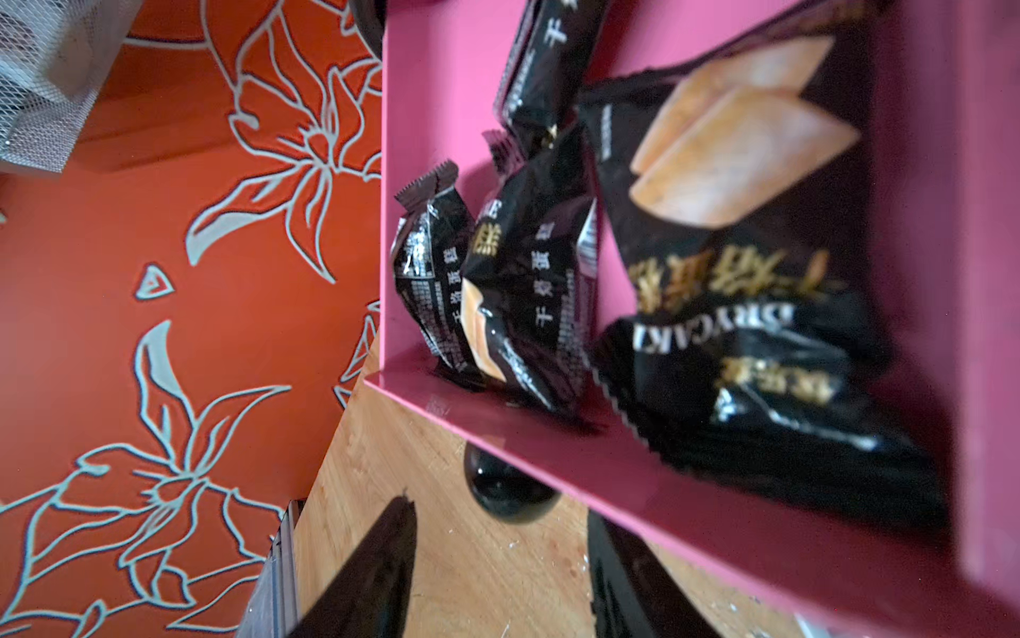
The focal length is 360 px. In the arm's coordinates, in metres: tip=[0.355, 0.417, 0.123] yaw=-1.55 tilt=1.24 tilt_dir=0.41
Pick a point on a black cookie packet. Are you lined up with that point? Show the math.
Black cookie packet: pixel (728, 140)
Where the gripper would land if it went straight down: (682, 540)
Offset right in the picture ~ 0.079 m
Offset up in the picture ~ 0.038 m
Picture right, in the arm's axes = (cos(yaw), sin(yaw)) = (cos(-1.55), sin(-1.55)) = (0.021, -1.000)
Picture up, in the arm's axes = (-sin(yaw), cos(yaw)) = (1.000, 0.021)
Move = offset right * picture right + offset up * picture up = 0.079 * (0.021, -1.000) + 0.038 * (1.000, 0.021) = (0.040, -0.078) m
Goal = tip + move = (0.355, 0.417) + (0.040, -0.078) = (0.395, 0.339) m
Length of the move = sqrt(0.040**2 + (-0.078)**2) = 0.088 m
Lined up (within 0.02 m)? 0.088 >= 0.02, so no
